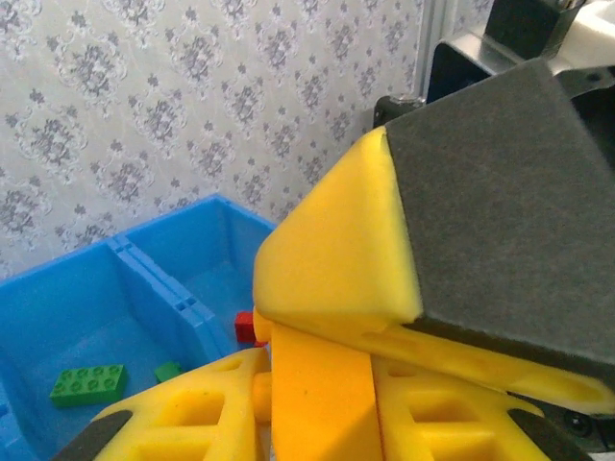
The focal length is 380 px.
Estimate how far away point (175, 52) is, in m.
0.43
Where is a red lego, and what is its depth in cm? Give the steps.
Pixel: (244, 321)
Opposite edges: (245, 312), (245, 342)
Size in pixels = 342 - 312 = 30 px
True size ≈ 3.5 cm
Distance from the camera = focal length · true size / size in pixels = 380 · 3.5 / 30 = 44.3 cm
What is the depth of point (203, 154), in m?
0.51
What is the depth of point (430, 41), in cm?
65.4
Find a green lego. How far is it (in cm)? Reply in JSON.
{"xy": [167, 370], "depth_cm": 38.1}
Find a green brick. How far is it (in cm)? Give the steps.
Pixel: (97, 384)
Opposite edges: (87, 368), (90, 403)
Size in pixels = √((90 - 87)² + (403 - 368)²) = 35 px
True size ≈ 3.6 cm
Distance from the camera = focal length · true size / size in pixels = 380 · 3.6 / 35 = 39.1 cm
